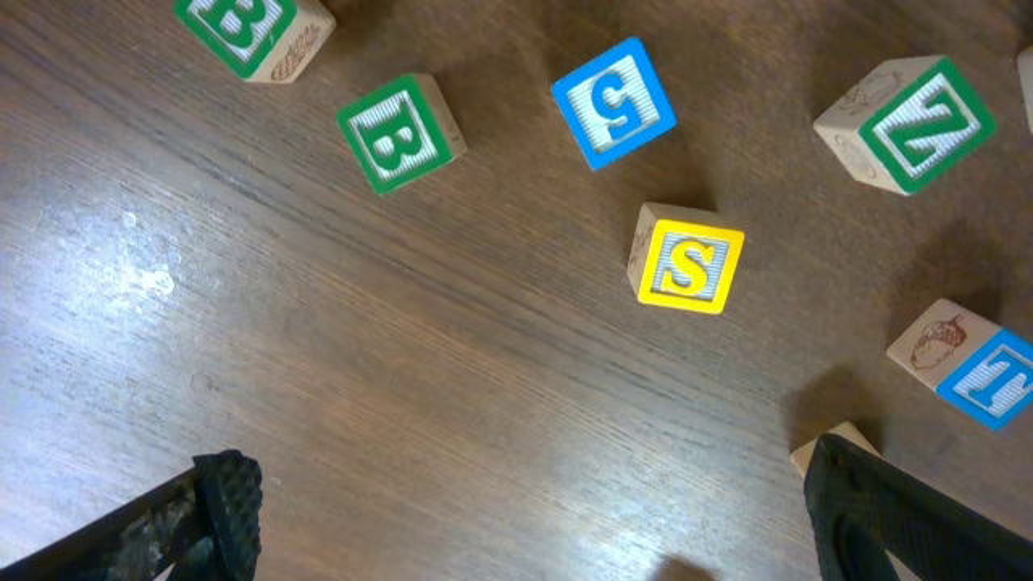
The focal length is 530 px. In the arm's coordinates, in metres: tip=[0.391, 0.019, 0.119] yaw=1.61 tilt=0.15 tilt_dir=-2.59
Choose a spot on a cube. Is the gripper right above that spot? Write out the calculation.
Cube: pixel (909, 121)
Where the gripper would land: (538, 275)
Offset right in the image ≈ 0.112 m
Offset up in the image ≈ 0.062 m
Image right, in the arm's axes = (cos(yaw), sin(yaw)) = (cos(1.61), sin(1.61)) = (-0.039, 0.999)
Image up, in the arm's axes = (-sin(yaw), cos(yaw)) = (-0.999, -0.039)
Move = offset right · image right + offset up · image up = 0.112 · (-0.039, 0.999) + 0.062 · (-0.999, -0.039) = (-0.066, 0.109) m
Target = tip + move = (0.391, 0.019) + (-0.066, 0.109) = (0.325, 0.128) m
Distance to move = √((-0.066)² + 0.109²) = 0.127 m
Lined up (within 0.02 m)? 0.127 ≥ 0.02, so no
